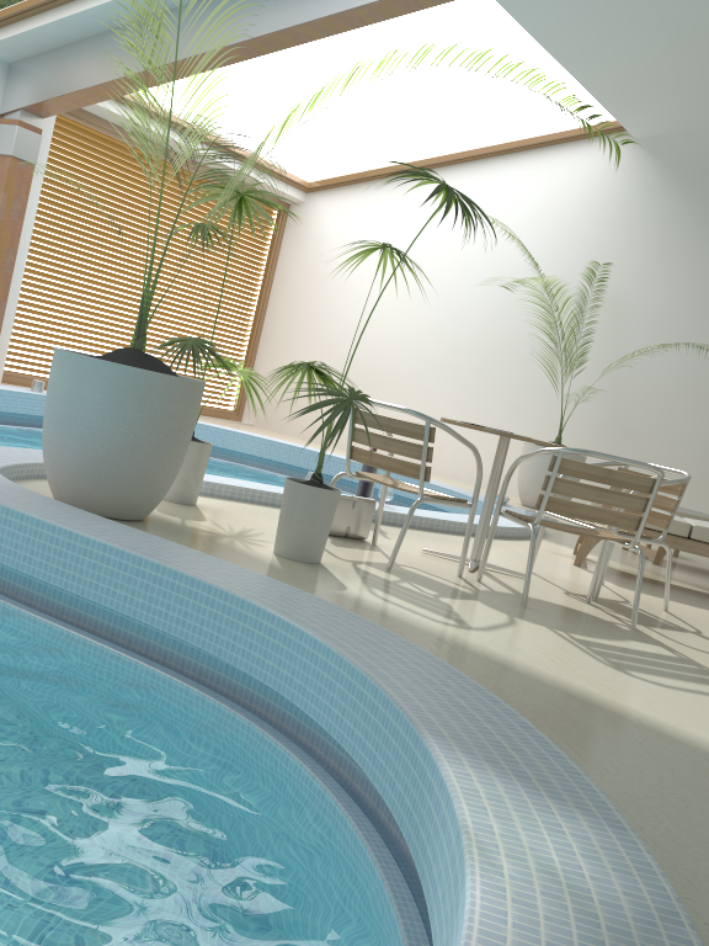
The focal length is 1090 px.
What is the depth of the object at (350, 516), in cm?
570.5
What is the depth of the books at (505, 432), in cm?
562.4
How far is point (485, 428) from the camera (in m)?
5.68
